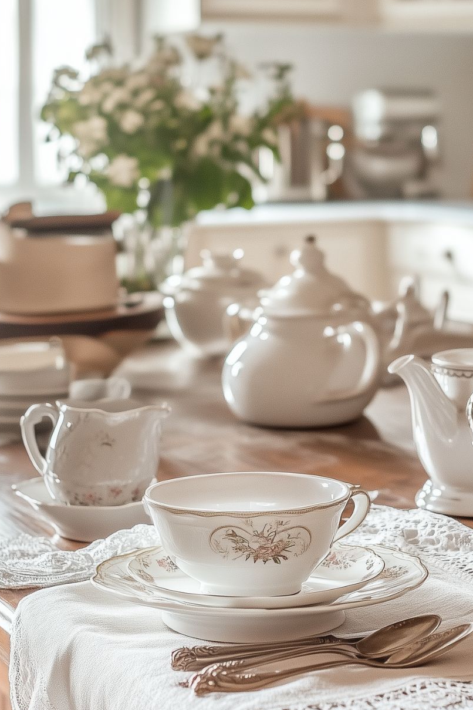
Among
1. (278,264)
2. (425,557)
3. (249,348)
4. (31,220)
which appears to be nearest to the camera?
(425,557)

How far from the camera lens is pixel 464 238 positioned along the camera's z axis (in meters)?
3.75

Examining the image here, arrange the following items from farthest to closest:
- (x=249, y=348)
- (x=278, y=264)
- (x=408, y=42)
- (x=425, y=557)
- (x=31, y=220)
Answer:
1. (x=408, y=42)
2. (x=278, y=264)
3. (x=31, y=220)
4. (x=249, y=348)
5. (x=425, y=557)

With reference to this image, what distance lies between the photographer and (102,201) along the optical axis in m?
4.26

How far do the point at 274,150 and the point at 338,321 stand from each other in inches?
25.4

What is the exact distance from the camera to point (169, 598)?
72cm

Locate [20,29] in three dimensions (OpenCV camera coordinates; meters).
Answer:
(-0.73, -1.10, 4.17)

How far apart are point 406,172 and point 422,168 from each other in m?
0.09

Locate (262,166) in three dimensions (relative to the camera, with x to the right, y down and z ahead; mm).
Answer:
(91, -657, 4281)

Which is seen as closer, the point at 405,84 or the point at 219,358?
the point at 219,358

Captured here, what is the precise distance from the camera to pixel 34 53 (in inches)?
165

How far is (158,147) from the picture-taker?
185 cm

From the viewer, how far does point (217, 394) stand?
154 centimetres

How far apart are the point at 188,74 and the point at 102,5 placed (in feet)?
1.22

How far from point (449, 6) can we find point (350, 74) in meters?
0.59

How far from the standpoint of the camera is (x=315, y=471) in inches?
45.7

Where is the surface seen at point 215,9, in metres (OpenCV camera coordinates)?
(-0.07, -1.11, 3.92)

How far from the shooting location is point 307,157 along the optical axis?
4.25 meters

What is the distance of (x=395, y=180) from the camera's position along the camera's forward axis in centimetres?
439

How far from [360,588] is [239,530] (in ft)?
0.27

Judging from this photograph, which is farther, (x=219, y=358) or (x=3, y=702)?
(x=219, y=358)

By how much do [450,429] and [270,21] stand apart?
3224mm

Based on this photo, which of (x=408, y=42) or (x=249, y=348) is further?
(x=408, y=42)
